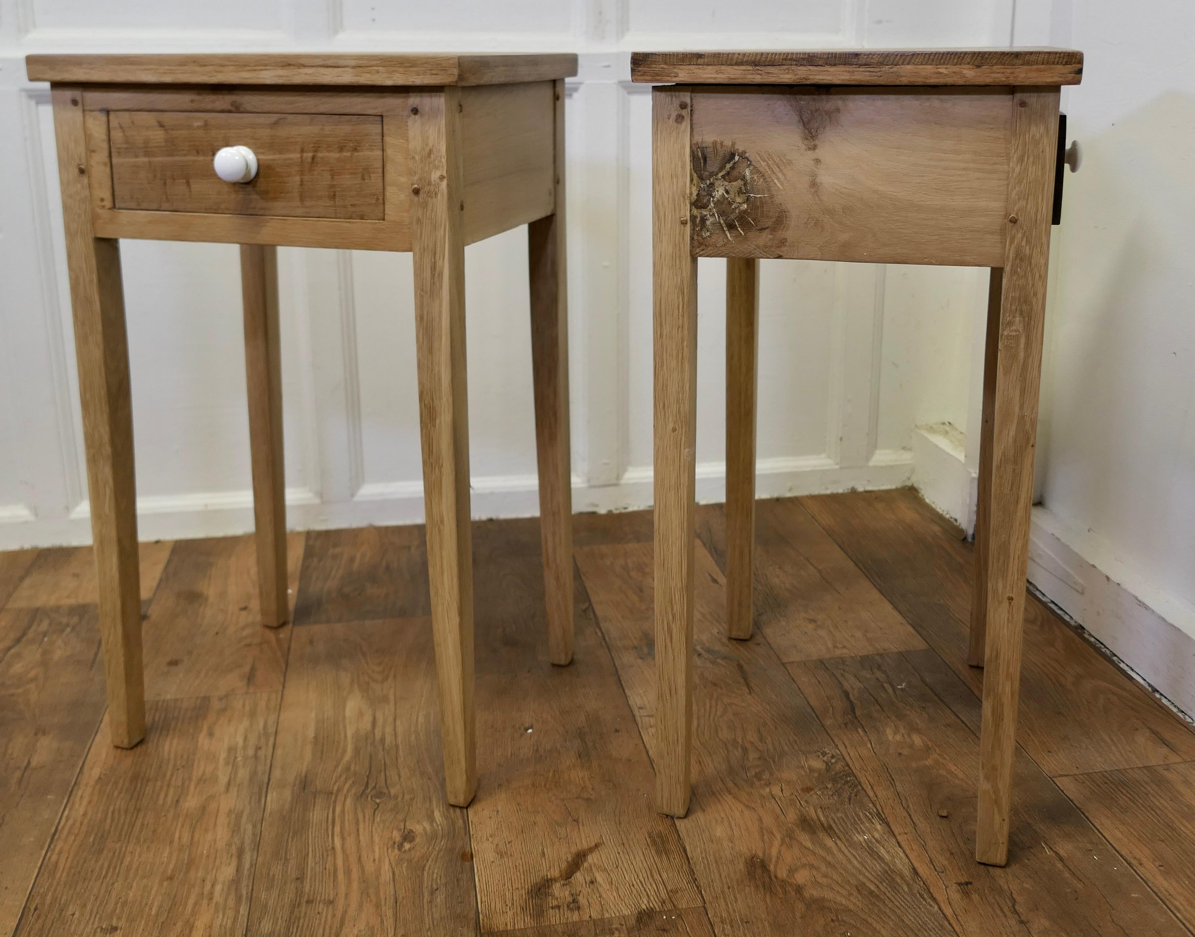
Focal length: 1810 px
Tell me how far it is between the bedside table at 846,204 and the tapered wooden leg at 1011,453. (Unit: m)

0.3 m

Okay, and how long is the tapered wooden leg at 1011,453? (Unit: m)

0.7 m

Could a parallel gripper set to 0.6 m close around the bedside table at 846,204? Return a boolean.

true

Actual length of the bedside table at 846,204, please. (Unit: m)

0.7 m

